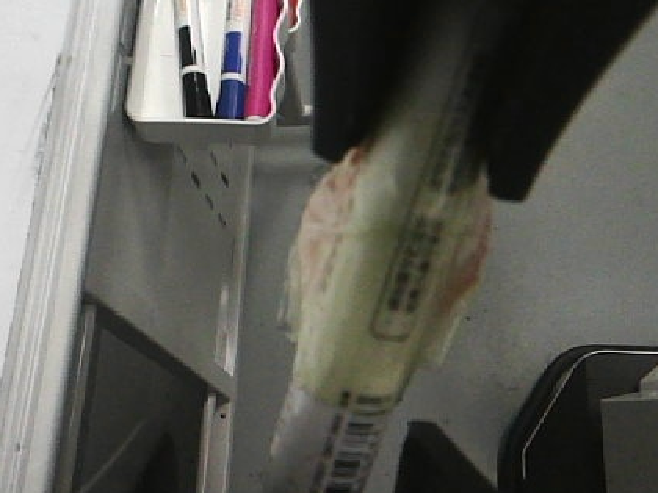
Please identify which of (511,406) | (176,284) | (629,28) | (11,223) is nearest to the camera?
(629,28)

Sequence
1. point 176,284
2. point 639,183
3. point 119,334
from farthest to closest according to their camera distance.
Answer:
point 639,183 → point 176,284 → point 119,334

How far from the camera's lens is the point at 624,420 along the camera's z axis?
30.50 inches

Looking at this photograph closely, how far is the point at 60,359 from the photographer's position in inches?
9.50

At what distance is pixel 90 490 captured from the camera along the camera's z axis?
3.44 inches

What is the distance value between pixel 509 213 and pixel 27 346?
0.982m

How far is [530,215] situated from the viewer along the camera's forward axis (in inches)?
45.08

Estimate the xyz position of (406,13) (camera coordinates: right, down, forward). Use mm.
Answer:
(8, -25, 85)

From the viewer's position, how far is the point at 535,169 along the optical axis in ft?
0.296

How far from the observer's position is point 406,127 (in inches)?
3.57

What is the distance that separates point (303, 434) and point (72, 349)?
0.160m

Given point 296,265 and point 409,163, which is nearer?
point 409,163

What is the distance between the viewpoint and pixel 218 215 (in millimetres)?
648

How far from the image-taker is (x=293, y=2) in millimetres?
474

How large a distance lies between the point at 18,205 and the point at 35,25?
0.217 feet

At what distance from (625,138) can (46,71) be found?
1.064 metres

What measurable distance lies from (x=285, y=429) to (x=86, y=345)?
0.275 meters

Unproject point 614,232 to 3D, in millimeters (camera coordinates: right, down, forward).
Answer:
(404, -20, 1126)

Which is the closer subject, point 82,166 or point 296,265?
point 296,265

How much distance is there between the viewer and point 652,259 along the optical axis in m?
1.107

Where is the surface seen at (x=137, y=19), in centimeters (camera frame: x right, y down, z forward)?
(-11.3, -13.3, 45.0)

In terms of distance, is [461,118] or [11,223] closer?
[461,118]

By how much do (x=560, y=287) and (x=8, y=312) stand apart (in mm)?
964
